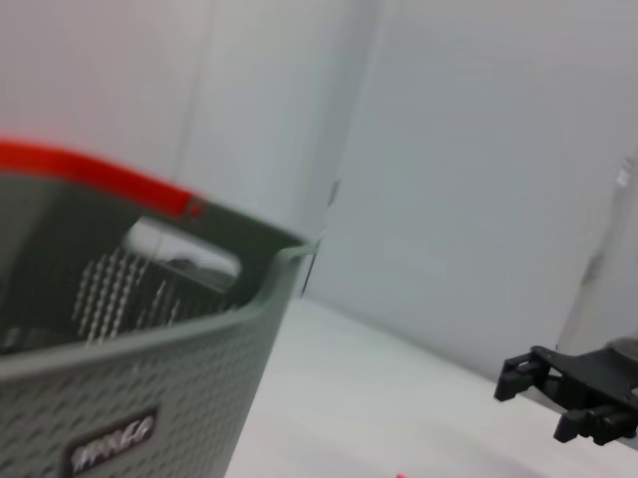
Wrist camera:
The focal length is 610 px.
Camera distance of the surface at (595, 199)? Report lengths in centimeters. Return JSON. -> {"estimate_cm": 84.2}
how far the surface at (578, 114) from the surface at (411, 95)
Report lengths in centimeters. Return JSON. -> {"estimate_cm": 23.9}
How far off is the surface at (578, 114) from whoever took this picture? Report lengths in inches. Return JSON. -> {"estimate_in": 33.2}
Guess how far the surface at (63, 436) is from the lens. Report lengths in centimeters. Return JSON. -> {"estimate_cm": 25.0}
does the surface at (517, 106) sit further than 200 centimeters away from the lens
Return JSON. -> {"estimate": false}
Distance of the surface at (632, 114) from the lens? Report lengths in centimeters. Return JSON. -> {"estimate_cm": 81.9}
